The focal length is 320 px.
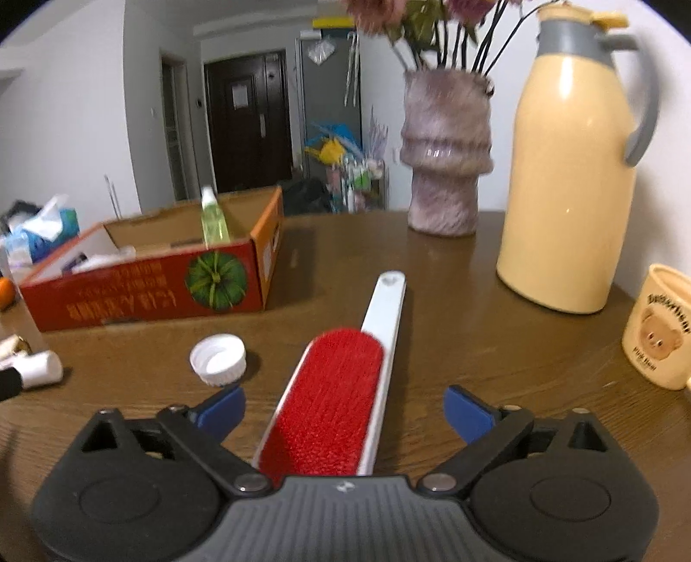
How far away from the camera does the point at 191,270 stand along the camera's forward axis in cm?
25.3

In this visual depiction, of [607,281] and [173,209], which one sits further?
[173,209]

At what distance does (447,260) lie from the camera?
371 millimetres

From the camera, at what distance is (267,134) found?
3939 millimetres

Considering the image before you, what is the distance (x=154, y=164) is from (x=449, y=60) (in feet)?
10.173

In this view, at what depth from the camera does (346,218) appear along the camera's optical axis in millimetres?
518

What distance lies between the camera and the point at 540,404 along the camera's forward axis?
0.595 feet

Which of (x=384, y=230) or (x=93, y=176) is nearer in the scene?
(x=384, y=230)

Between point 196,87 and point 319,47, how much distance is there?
86.79 inches

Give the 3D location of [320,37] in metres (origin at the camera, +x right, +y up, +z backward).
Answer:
(-0.231, 2.397, -2.043)

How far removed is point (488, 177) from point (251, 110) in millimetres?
4205

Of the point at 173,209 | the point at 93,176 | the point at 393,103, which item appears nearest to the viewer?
the point at 173,209

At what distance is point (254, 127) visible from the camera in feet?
12.653

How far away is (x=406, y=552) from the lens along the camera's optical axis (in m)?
0.038

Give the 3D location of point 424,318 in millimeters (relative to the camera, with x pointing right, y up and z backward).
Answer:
(67, -5, -272)

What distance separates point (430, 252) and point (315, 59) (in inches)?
110.02

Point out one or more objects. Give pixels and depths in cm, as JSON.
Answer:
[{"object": "lint brush", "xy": [337, 397], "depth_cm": 16.4}, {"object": "box", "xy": [151, 285], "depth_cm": 25.6}, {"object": "cream thermos jug", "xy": [574, 172], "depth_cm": 20.4}]

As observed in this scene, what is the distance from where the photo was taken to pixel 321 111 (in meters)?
2.453
